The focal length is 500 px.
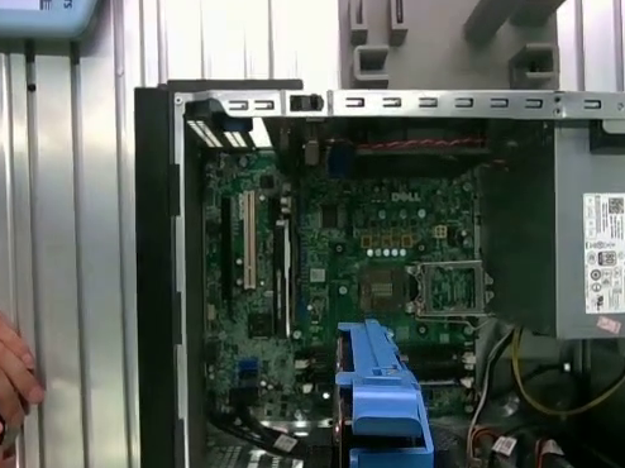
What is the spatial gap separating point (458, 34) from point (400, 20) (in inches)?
2.52

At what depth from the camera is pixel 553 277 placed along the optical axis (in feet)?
1.031

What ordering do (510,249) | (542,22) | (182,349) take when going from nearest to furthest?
1. (182,349)
2. (510,249)
3. (542,22)

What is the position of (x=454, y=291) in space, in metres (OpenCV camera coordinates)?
(0.130, 0.052, 0.448)

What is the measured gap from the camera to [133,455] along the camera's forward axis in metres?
0.466

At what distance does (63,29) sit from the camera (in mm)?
447

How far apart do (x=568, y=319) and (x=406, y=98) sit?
17.4 cm

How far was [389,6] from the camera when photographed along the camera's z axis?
46.1 cm

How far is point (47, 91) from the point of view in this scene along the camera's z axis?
482mm

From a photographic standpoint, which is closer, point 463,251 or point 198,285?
point 198,285

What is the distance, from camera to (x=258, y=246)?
450 mm

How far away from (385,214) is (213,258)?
15.8 centimetres

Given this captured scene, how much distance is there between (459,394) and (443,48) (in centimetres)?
32.3

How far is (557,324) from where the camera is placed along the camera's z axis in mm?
309

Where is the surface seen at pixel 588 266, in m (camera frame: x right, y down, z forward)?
(0.178, 0.021, 0.311)

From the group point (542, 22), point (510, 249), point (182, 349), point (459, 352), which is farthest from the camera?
point (542, 22)

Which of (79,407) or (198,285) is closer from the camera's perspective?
(198,285)

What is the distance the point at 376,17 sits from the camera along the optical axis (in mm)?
473

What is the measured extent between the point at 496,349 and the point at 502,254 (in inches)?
3.80

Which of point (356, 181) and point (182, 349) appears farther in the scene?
point (356, 181)

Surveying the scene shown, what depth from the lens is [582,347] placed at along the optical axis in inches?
17.92

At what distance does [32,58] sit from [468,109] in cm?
40.7

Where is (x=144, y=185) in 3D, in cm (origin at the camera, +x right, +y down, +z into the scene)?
(-9.7, -2.8, 29.9)
